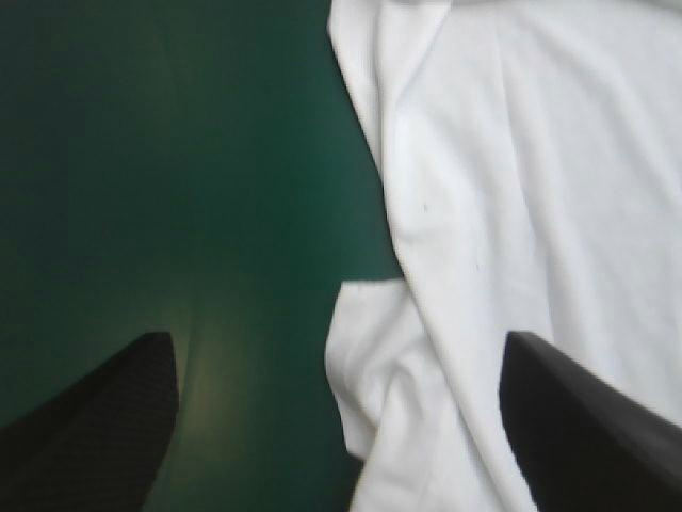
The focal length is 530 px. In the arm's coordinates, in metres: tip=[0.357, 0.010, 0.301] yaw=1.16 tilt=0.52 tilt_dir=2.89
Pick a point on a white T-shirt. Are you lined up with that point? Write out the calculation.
White T-shirt: at (522, 120)
Spot straight below the gripper: (372, 329)
Gap right in the image ≈ 0.101 m
Gap up in the image ≈ 0.130 m
Image right, in the arm's axes = (cos(yaw), sin(yaw)) = (cos(1.16), sin(1.16)) = (0.399, 0.917)
Image up, in the arm's axes = (-sin(yaw), cos(yaw)) = (-0.917, 0.399)
Move = gap right × image right + gap up × image up = 0.101 × (0.399, 0.917) + 0.130 × (-0.917, 0.399) = (-0.079, 0.144) m
New position = tip + move = (0.357, 0.010) + (-0.079, 0.144) = (0.278, 0.154) m
Length of the move = √((-0.079)² + 0.144²) = 0.164 m
Lined up (within 0.02 m)? 0.164 ≥ 0.02, so no
